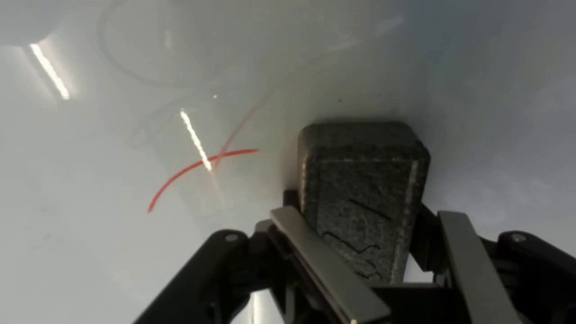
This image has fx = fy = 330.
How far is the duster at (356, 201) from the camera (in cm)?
13.1
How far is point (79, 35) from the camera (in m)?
0.13
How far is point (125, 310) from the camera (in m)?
0.20
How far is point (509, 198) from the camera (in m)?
0.17
